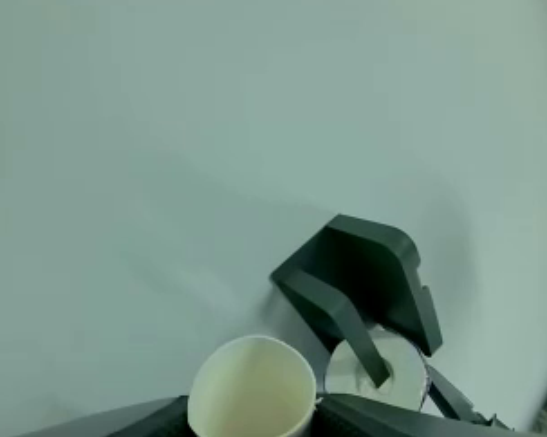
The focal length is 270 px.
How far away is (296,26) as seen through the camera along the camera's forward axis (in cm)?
24.1

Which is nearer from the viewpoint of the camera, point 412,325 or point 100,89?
point 100,89

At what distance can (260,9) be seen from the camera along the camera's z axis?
0.738 feet

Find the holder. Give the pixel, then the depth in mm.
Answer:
(361,282), 304 mm

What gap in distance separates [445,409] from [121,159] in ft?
1.252

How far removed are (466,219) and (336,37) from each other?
0.328 metres

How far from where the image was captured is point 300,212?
0.267m

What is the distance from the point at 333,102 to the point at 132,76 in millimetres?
183

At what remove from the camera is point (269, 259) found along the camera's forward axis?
259 millimetres

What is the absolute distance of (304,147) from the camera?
0.260m

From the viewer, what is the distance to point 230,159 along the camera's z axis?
0.762ft

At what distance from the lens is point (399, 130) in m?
0.308

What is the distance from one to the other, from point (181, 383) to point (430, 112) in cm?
43.5

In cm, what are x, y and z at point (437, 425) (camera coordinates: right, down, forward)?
(4.4, 5.1, 5.3)

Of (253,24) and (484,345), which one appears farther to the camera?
(484,345)

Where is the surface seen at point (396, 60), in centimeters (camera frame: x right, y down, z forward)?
(14.3, -18.7, 29.4)

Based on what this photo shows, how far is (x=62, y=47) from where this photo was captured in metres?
0.164

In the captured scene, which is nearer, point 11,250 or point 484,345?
point 11,250
